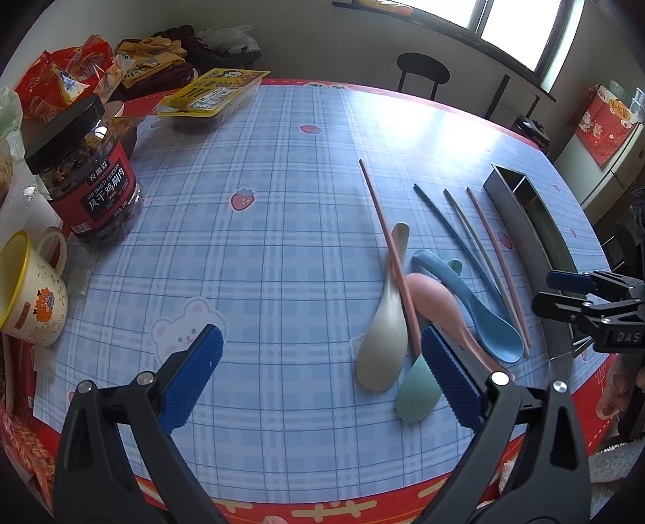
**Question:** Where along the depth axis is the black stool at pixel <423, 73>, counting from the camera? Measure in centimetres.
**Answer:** 80.2

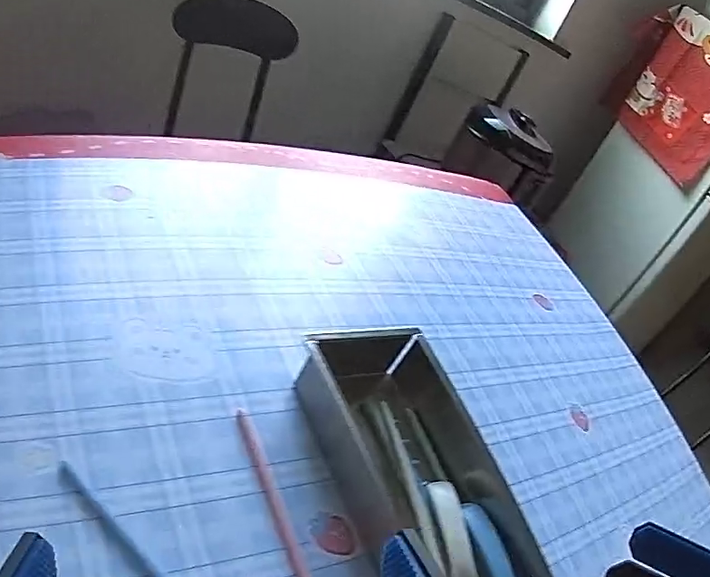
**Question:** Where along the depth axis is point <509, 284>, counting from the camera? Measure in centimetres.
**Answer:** 59.5

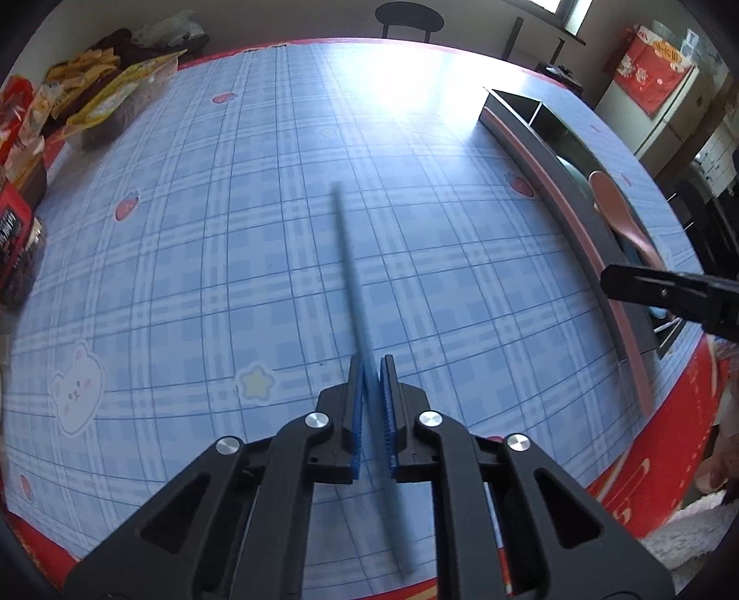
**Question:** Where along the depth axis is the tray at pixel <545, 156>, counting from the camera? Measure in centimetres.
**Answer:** 18.1

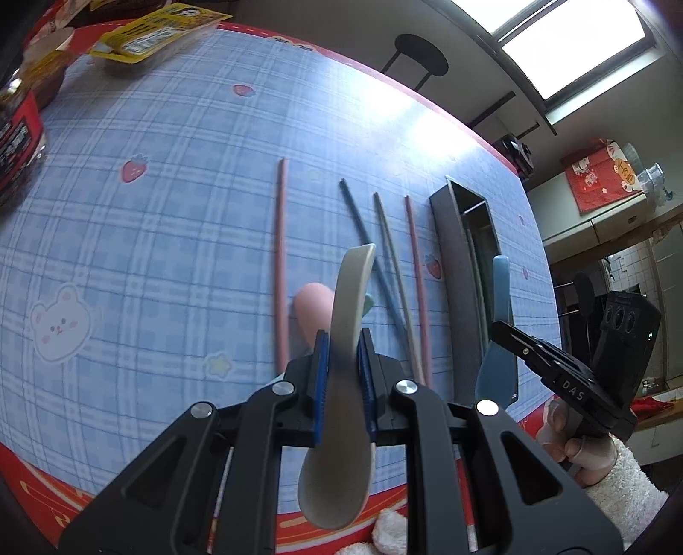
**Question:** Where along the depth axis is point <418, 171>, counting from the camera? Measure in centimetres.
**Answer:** 33.7

